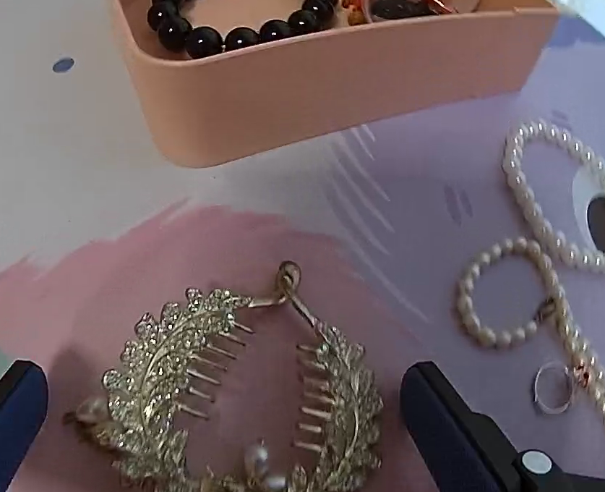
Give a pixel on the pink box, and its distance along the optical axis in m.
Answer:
(336,92), 0.144 m

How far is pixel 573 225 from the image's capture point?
6.31 inches

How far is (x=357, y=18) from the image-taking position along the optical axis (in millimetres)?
187

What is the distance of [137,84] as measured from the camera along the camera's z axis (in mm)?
135

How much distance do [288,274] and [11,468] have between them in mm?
93

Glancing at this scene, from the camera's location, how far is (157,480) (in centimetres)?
9.2

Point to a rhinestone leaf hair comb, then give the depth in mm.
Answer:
(242, 417), 112 mm

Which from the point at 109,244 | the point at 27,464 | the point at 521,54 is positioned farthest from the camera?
the point at 521,54

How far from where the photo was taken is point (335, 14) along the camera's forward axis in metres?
0.197

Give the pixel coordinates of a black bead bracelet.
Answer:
(242,2)

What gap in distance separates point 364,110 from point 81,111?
0.365 ft

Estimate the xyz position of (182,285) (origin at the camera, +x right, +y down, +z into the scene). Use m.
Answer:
(-0.035, 0.012, 0.128)

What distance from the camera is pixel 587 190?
0.171 m

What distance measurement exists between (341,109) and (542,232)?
0.290ft

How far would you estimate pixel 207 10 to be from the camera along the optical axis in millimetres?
191

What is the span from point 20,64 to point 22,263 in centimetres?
11.2

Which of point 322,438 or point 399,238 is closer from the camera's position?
point 322,438

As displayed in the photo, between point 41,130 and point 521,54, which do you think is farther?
point 521,54

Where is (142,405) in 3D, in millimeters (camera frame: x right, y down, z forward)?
(-39, 41, 102)

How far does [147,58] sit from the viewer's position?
10.7cm
